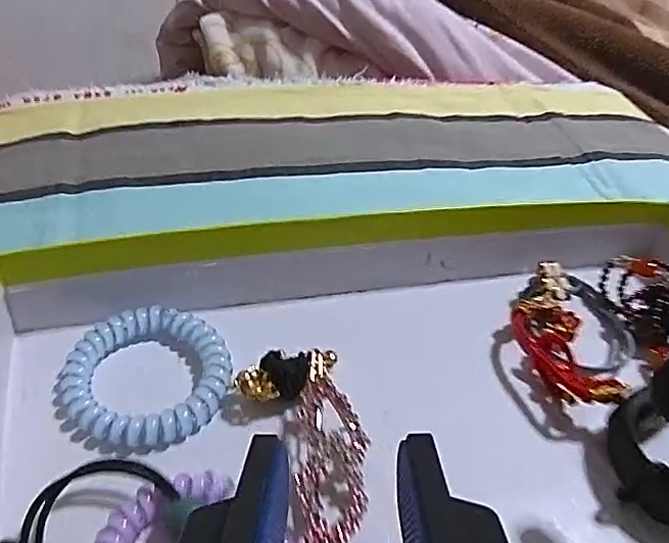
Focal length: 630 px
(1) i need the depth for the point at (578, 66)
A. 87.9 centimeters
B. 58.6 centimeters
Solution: B
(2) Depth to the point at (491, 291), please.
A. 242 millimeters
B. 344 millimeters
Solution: A
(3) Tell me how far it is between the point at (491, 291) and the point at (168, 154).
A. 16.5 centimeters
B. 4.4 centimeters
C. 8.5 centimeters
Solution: A
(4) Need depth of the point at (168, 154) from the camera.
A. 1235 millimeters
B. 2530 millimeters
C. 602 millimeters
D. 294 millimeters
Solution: D
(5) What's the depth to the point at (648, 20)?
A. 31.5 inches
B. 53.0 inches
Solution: A
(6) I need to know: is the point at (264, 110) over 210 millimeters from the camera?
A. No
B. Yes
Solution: B
